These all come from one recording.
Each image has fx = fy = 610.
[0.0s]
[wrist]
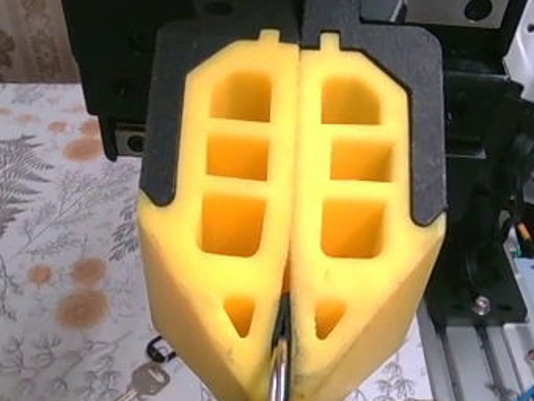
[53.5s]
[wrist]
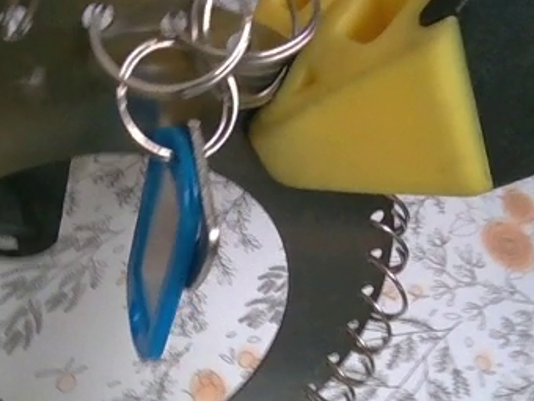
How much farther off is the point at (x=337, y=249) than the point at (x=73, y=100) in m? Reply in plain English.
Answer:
It's 0.044 m farther away.
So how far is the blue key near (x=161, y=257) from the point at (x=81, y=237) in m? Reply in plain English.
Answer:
I get 0.230 m.
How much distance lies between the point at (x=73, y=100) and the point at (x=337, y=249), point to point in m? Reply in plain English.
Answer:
Roughly 0.067 m.
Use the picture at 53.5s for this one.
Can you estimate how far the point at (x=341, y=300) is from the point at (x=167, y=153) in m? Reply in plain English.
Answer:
My estimate is 0.068 m.
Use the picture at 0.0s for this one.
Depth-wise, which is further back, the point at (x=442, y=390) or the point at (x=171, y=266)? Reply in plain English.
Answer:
The more distant is the point at (x=442, y=390).
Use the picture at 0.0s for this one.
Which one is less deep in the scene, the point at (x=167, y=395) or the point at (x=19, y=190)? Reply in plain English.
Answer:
Should be the point at (x=167, y=395).
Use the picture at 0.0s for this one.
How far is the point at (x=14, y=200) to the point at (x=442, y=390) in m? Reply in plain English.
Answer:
I'd say 0.405 m.
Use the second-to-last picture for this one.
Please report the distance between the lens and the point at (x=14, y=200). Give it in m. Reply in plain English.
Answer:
Around 0.563 m.
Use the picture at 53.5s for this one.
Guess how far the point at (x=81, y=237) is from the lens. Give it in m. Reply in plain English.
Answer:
Somewhere near 0.318 m.
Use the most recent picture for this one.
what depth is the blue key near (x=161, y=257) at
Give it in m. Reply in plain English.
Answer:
About 0.103 m.
